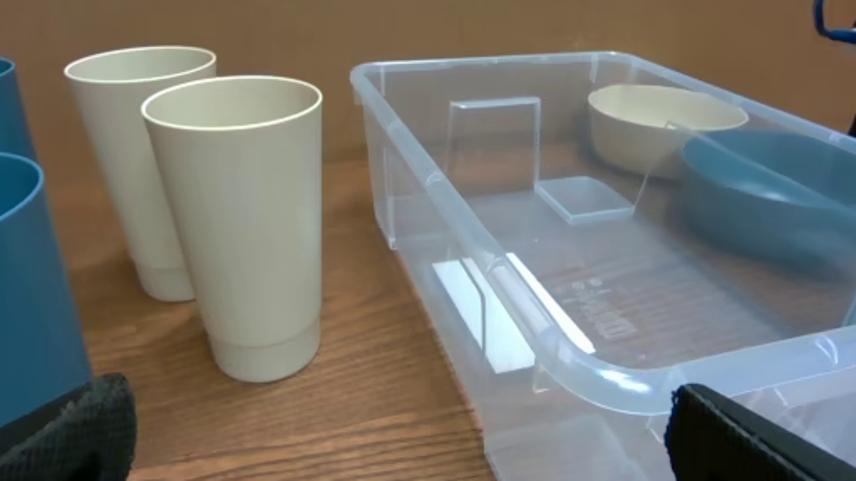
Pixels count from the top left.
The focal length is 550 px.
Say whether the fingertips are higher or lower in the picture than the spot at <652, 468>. higher
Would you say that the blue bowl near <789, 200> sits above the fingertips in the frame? yes
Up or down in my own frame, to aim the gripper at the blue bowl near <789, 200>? down
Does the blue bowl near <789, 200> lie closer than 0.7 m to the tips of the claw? yes
